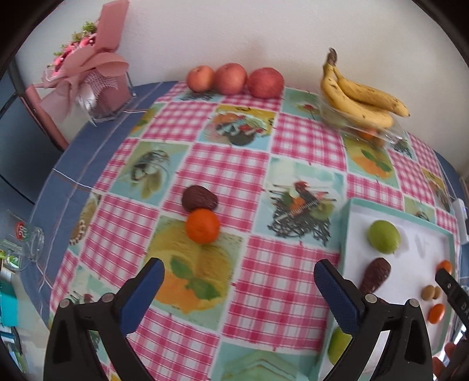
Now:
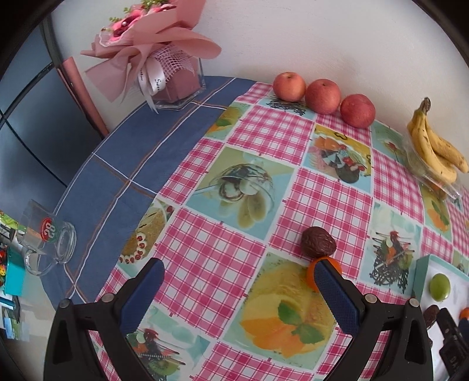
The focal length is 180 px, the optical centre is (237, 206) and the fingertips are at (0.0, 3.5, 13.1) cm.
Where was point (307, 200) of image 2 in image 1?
[197, 168]
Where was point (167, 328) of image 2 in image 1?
[97, 290]
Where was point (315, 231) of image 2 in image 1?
[192, 189]
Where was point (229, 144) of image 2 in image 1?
[143, 138]
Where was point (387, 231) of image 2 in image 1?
[289, 182]
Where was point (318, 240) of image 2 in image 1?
[192, 195]
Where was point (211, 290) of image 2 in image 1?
[123, 253]
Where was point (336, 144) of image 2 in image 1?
[235, 116]
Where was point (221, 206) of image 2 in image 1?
[131, 186]
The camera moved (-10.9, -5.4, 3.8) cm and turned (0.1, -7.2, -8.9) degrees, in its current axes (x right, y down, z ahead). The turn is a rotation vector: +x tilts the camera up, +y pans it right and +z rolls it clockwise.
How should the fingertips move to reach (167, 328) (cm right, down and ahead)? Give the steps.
Match in image 1: (97, 290)
Lens distortion: too large to triangulate
Depth by eye: about 16.5 cm
Right of the camera: about -8.3 cm
Down from the camera: about 14.4 cm
From the fingertips = (right, down, depth) - fingertips = (-8.3, 14.4, 16.5) - (0.0, 3.5, 13.1) = (-8.3, 10.9, 3.4) cm
Between the fingers? no
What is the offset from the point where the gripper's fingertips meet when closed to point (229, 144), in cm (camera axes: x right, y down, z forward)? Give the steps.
Match in image 1: (143, 138)
Lens distortion: too large to triangulate
Depth by eye: about 27.9 cm
Right of the camera: about -1.2 cm
Down from the camera: about -10.0 cm
From the fingertips = (right, down, depth) - fingertips = (-1.2, -10.0, 27.9) - (0.0, 3.5, 13.1) = (-1.2, -13.5, 14.8) cm
Between the fingers? no
